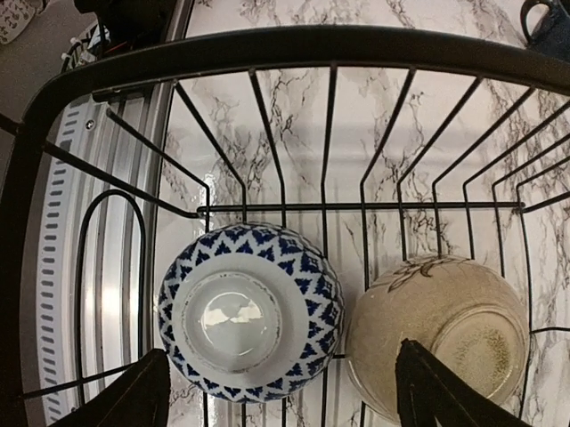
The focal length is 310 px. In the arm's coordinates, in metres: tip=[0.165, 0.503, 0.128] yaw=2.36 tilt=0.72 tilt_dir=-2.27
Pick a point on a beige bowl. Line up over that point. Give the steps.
Beige bowl: at (448, 302)
Where the gripper would land: (287, 345)
Offset right in the picture ≈ 0.076 m
Offset up in the picture ≈ 0.016 m
Picture right, in the arm's axes = (cos(yaw), sin(yaw)) = (cos(2.36), sin(2.36)) = (-0.710, 0.704)
Picture up, in the arm's axes = (-sin(yaw), cos(yaw)) = (-0.704, -0.710)
Move = offset right × picture right + offset up × picture up = 0.076 × (-0.710, 0.704) + 0.016 × (-0.704, -0.710) = (-0.065, 0.042) m
Goal = tip + move = (0.165, 0.503) + (-0.065, 0.042) = (0.100, 0.545) m
Length of the move = √((-0.065)² + 0.042²) = 0.077 m
Lined up before the move (within 0.02 m)? 0.077 ≥ 0.02, so no
